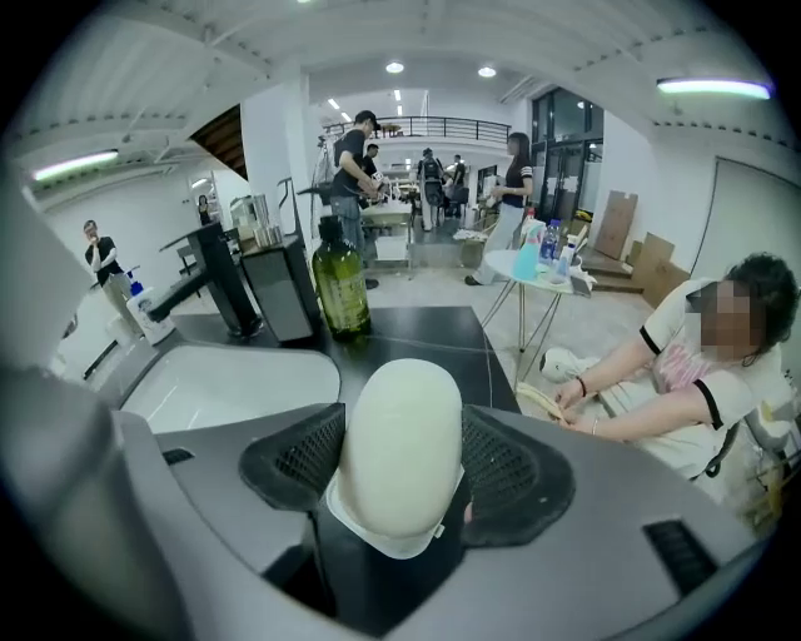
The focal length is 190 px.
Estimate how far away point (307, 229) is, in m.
2.035
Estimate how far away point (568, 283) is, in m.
0.566
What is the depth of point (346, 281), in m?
0.213
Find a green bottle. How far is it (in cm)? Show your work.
Position in the image: (338, 284)
Edge pixels: (315, 282), (362, 272)
Size in the image = sqrt((362 - 315)**2 + (282 - 272)**2) = 48 px
Physical size ~ 5.7 cm
Depth = focal length * physical size / size in the image = 190 * 5.7 / 48 = 22.6 cm
